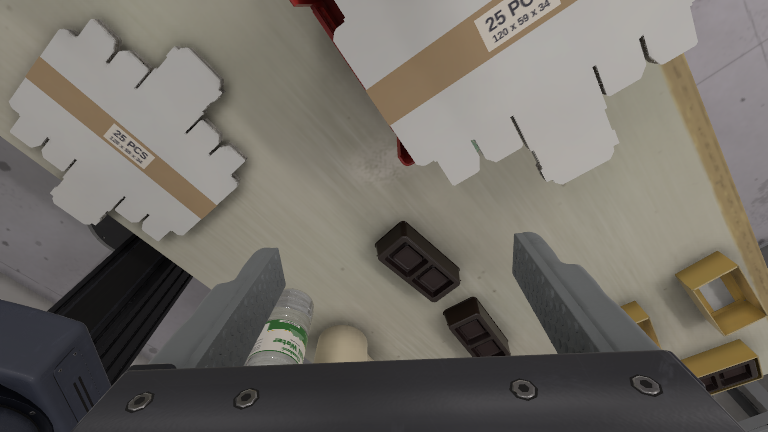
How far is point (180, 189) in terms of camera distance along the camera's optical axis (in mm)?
428

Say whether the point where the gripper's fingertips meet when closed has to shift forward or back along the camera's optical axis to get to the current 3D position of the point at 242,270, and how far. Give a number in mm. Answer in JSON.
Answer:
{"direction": "back", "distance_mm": 18}

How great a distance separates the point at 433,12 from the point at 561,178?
6.20 inches

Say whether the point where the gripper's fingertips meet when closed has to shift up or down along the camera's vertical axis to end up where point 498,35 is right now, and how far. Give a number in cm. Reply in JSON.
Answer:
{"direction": "up", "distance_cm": 13.7}

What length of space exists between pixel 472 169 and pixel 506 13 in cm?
10.6

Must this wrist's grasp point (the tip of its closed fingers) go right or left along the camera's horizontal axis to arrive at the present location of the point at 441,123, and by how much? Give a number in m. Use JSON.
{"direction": "right", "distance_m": 0.037}

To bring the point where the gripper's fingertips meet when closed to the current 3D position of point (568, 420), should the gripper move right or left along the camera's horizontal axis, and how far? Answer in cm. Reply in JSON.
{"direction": "right", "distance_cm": 2.4}

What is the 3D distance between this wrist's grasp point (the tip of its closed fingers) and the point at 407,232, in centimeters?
28.7

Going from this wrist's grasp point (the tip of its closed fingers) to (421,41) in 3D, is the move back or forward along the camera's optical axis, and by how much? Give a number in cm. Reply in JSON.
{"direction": "forward", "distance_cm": 7.7}

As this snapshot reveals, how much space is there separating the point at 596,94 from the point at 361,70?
165 millimetres

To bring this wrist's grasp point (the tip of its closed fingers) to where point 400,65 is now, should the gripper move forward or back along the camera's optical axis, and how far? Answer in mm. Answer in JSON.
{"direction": "forward", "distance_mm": 85}

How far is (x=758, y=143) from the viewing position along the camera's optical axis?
119.6cm

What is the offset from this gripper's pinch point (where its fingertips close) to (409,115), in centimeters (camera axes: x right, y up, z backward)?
(1.3, 9.2, -10.1)

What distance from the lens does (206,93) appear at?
0.376 metres

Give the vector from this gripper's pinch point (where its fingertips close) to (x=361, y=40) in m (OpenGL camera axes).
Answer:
(-0.020, 0.134, -0.077)

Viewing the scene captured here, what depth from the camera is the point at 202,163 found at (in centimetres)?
41.3

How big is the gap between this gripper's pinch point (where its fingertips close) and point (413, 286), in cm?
32.5

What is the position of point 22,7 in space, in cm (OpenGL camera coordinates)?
(-34.4, 19.9, -34.9)

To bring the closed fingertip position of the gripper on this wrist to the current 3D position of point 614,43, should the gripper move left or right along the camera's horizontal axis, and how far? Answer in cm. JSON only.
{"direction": "right", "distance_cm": 14.7}

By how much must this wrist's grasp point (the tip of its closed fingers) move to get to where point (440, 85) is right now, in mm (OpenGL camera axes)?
(34, 110, -91)
